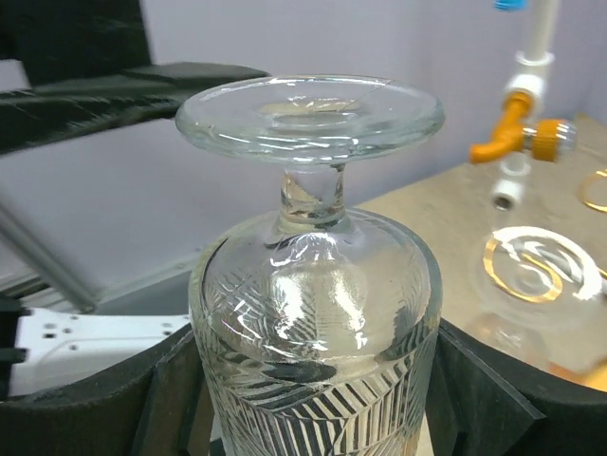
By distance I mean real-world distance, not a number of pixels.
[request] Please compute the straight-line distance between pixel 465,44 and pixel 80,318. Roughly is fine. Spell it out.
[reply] Sixty-six centimetres
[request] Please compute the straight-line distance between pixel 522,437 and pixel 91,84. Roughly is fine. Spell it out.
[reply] Sixteen centimetres
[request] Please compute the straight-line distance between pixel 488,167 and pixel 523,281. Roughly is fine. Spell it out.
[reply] Sixty centimetres
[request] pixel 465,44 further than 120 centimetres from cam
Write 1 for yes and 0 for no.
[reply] 0
